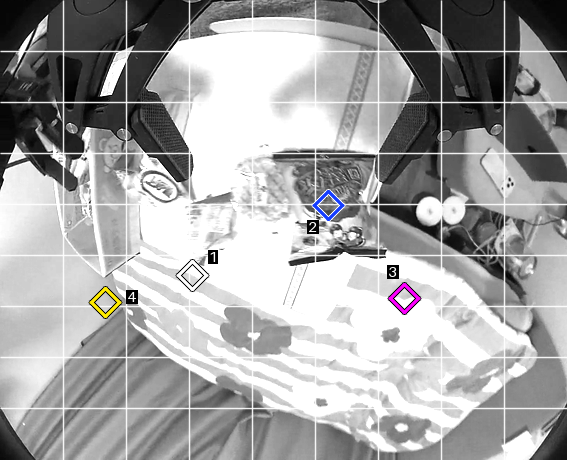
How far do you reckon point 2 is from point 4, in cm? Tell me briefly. The distance is about 132.9 cm.
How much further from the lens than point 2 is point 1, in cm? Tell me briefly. Just about 43.3 cm.
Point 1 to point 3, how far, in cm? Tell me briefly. Estimated: 57.0 cm.
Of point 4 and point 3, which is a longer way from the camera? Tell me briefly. Looks like point 4.
